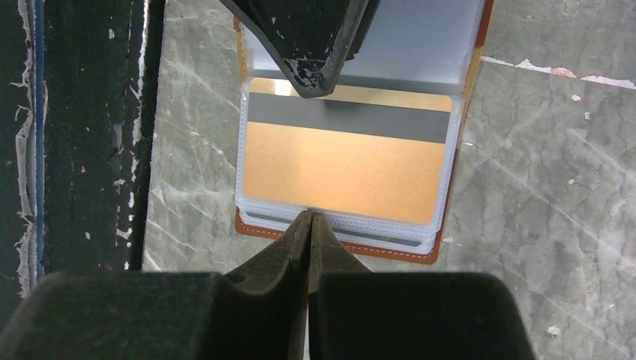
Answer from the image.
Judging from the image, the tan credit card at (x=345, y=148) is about 84 millimetres long.
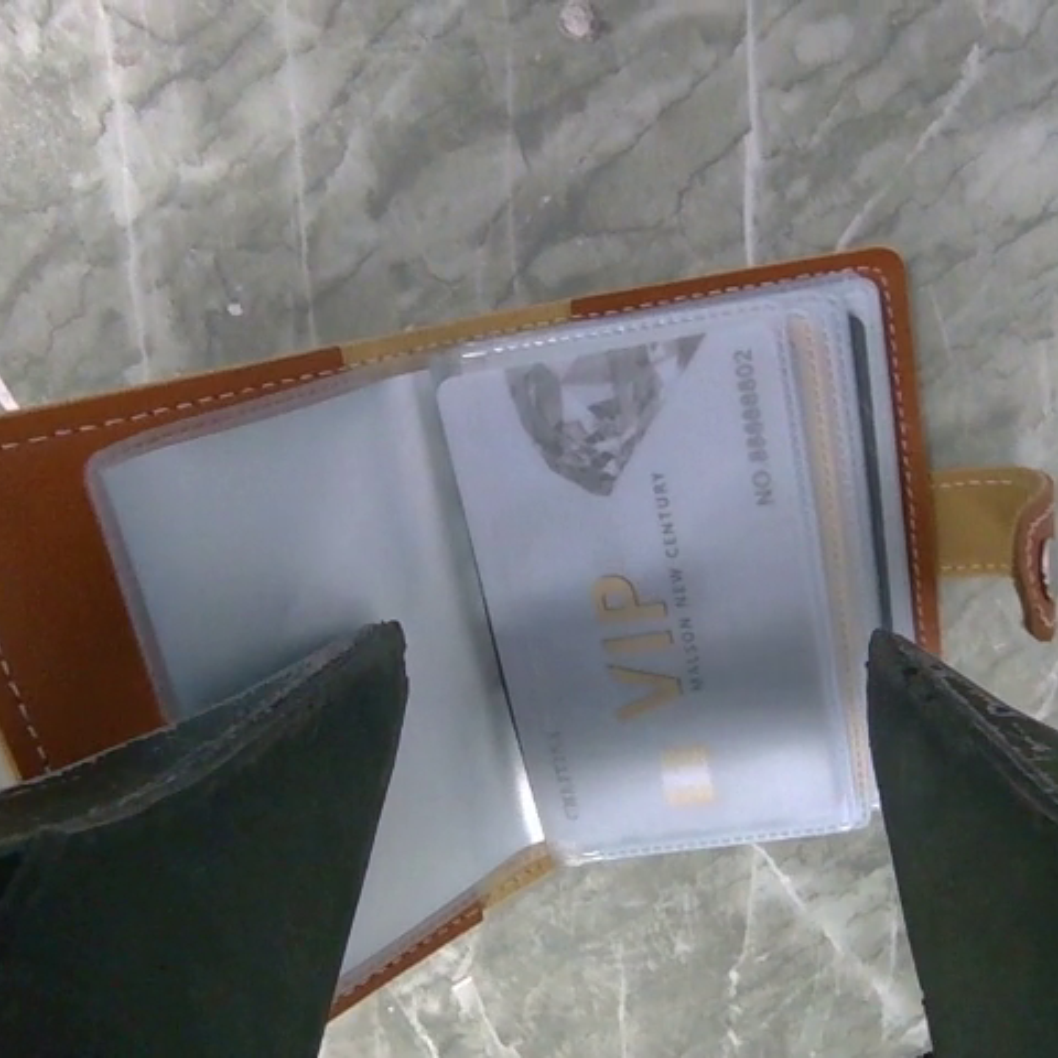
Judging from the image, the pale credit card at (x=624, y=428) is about 91 millimetres long.
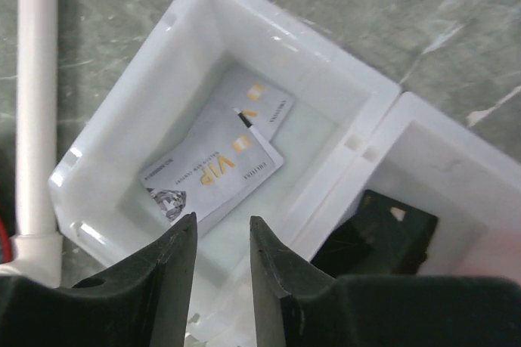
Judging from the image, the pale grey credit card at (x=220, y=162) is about 85 millimetres long.
